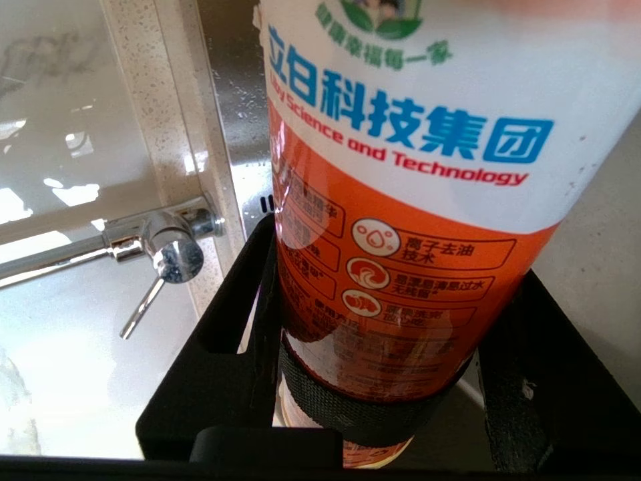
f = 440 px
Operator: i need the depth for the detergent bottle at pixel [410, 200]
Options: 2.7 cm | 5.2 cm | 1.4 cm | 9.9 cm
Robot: 5.2 cm
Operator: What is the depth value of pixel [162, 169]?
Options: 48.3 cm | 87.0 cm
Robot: 48.3 cm
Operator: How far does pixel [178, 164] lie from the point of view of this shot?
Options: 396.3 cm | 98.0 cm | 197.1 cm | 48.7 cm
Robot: 48.7 cm
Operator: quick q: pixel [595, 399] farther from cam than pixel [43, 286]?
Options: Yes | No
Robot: No
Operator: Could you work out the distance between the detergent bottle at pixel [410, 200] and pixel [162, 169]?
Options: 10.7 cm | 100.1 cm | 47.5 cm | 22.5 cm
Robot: 47.5 cm
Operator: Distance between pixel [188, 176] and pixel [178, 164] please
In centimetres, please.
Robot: 1.7 cm
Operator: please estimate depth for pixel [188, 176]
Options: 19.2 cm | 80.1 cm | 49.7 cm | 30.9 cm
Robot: 49.7 cm
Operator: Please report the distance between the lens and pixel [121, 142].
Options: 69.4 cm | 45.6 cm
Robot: 45.6 cm
